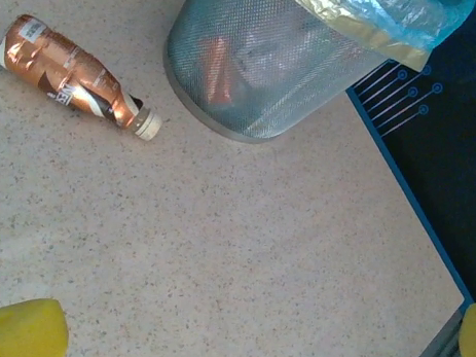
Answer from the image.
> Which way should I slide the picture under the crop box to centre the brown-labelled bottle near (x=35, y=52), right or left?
right
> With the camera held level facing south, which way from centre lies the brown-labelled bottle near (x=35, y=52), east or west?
east
